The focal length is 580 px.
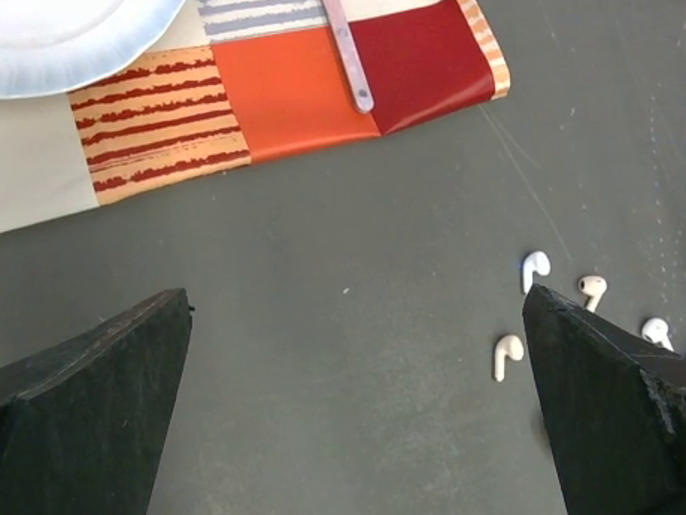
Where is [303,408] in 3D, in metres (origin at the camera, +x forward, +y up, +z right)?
(0.355, -0.090, -0.024)

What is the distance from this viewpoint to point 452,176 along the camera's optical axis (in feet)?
1.34

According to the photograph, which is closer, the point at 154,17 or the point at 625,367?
the point at 625,367

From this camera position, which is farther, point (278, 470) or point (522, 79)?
point (522, 79)

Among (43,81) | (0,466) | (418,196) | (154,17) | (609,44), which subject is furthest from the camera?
(609,44)

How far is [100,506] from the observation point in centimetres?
10.3

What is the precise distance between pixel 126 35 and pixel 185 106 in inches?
2.14

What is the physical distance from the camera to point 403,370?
0.38 metres

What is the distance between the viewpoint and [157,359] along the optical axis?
129mm

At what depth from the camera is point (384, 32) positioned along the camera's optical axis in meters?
0.41

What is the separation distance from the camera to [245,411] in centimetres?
34.5

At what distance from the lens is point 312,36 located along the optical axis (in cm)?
39.2

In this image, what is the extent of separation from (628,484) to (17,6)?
377 mm

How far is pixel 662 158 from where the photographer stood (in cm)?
46.9

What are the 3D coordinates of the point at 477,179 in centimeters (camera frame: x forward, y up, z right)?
(41.5, 5.6, 9.7)

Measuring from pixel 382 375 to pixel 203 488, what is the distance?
12.3cm

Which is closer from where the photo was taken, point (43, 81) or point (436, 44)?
point (43, 81)

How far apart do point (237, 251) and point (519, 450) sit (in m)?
0.23

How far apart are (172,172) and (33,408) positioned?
0.28 metres

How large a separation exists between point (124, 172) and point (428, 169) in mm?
199

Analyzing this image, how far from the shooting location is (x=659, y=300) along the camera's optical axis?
44.4cm

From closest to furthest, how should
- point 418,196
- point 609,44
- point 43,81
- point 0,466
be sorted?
point 0,466
point 43,81
point 418,196
point 609,44

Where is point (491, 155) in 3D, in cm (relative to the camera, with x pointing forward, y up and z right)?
(42.2, 7.4, 10.9)
